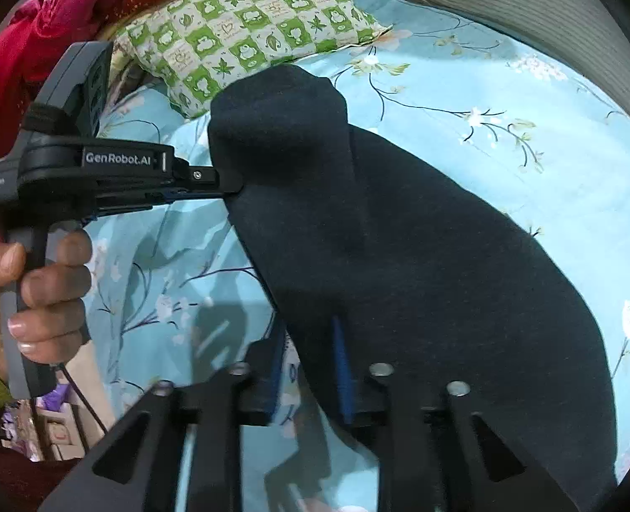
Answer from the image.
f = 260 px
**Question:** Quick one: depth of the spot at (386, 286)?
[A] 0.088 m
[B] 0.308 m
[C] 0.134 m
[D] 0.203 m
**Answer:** C

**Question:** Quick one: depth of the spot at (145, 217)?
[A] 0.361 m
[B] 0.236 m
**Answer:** B

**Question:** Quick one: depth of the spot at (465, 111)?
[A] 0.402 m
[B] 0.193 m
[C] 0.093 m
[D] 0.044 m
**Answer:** B

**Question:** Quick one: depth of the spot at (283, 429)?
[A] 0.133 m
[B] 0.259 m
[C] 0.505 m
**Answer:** A

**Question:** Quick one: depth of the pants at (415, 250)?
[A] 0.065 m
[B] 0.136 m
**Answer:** B

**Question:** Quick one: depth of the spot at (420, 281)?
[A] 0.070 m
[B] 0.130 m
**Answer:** B

